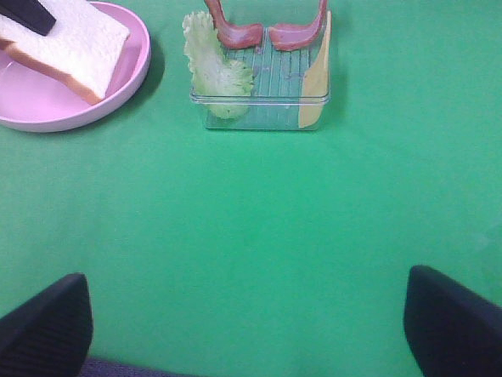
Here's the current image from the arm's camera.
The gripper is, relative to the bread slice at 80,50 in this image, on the right.
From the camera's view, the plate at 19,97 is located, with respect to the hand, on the left.
